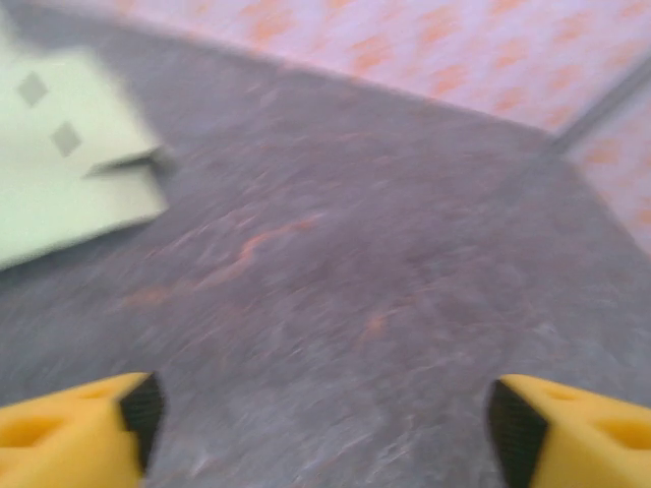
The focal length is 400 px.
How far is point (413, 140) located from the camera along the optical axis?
50.7cm

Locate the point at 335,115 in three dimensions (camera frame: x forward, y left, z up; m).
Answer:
(0.462, -0.017, 0.150)

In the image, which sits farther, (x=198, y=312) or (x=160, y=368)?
(x=198, y=312)

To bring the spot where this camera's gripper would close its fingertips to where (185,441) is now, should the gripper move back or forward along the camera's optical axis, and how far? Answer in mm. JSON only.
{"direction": "forward", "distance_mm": 117}

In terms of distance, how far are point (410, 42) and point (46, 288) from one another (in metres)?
0.495

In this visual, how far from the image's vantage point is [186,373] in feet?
0.758

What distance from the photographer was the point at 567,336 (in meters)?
0.410

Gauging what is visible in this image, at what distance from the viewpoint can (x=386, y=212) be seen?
0.397 m

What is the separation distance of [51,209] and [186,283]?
0.288ft

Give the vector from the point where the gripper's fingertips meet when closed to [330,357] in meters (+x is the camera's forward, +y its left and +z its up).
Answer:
(0.184, -0.005, -0.043)

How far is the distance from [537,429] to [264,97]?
409 millimetres

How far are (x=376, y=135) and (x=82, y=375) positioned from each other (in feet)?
1.259

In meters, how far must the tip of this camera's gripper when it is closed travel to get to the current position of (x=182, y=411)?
0.157

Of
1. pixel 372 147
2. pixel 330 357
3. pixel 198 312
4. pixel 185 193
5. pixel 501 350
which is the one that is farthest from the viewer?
pixel 372 147

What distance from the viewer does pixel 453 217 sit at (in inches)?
17.54

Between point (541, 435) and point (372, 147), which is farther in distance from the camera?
point (372, 147)

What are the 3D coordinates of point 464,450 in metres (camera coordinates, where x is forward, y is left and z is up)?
(0.280, -0.102, -0.146)

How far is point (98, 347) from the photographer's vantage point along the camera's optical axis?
21.9cm

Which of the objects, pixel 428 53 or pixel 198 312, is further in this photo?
pixel 428 53

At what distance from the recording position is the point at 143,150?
0.882 ft

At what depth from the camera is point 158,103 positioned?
0.347 meters

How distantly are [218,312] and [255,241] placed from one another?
68 millimetres

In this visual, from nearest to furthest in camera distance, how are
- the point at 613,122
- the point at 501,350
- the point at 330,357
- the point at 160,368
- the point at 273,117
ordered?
the point at 160,368
the point at 330,357
the point at 501,350
the point at 273,117
the point at 613,122

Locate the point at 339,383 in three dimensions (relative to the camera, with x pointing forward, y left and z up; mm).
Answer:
(269, -13, -94)

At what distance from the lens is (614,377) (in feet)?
1.329

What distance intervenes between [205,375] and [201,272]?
0.070 m

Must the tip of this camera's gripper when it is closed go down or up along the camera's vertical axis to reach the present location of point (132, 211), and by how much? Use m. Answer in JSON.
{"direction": "up", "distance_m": 0.056}
